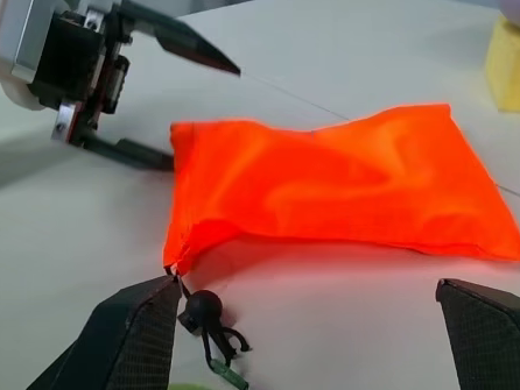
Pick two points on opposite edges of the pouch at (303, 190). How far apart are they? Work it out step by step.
True span ≈ 17.6 cm
Endpoints: (173, 195), (495, 183)
Span in pixels = √((495 − 173)² + (195 − 183)²) = 322 px
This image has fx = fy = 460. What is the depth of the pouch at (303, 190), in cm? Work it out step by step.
Distance = focal length × true span / span in pixels = 460 × 17.6 / 322 = 25.1 cm
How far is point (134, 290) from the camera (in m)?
0.087
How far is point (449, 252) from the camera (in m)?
0.234
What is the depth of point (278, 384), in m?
0.188
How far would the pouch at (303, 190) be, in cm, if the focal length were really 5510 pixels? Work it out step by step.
Distance = focal length × true span / span in pixels = 5510 × 17.6 / 322 = 301.2 cm
